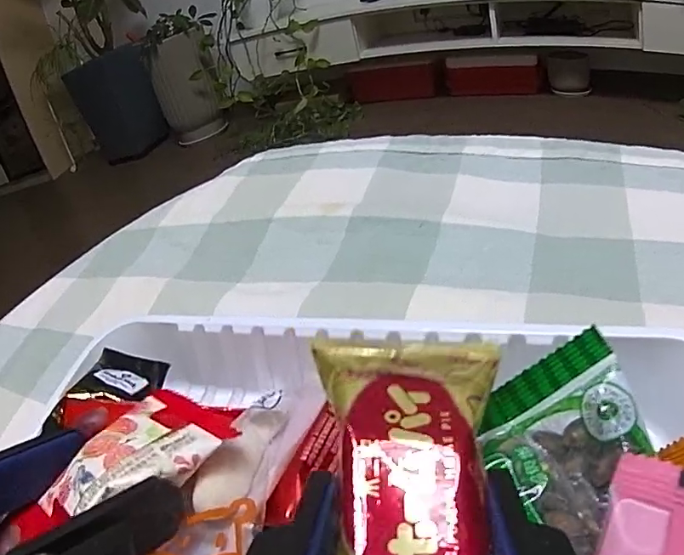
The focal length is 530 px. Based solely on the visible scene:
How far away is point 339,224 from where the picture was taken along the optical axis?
310mm

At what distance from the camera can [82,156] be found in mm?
2618

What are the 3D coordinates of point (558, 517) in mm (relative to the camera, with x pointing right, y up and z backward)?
(50, -55, -105)

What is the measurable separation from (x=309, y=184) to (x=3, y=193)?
3354 millimetres

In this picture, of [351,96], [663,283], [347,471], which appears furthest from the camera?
[351,96]

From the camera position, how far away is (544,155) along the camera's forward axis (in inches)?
12.78

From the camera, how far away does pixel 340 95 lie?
1982mm

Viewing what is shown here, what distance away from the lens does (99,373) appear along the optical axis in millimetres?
208

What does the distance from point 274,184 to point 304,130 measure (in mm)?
1564

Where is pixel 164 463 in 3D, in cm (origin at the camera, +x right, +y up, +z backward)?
(-5.2, -5.1, -13.7)

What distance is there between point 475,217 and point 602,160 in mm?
105

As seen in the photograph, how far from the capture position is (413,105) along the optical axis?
6.121 ft

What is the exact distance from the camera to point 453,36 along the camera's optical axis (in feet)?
5.63

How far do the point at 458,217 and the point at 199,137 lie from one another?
207.1 centimetres

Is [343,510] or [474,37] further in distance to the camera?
[474,37]

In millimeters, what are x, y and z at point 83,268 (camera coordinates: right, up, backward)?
(-203, 13, -376)

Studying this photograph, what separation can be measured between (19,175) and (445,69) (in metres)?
2.50

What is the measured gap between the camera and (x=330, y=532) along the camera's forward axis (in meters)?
0.09

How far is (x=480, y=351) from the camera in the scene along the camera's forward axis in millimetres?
129

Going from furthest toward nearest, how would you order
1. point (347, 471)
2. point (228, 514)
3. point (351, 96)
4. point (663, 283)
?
point (351, 96) > point (663, 283) > point (228, 514) > point (347, 471)

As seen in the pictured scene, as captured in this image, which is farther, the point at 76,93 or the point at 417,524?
the point at 76,93

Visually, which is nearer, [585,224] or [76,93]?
[585,224]

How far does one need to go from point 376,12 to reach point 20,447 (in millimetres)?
1808
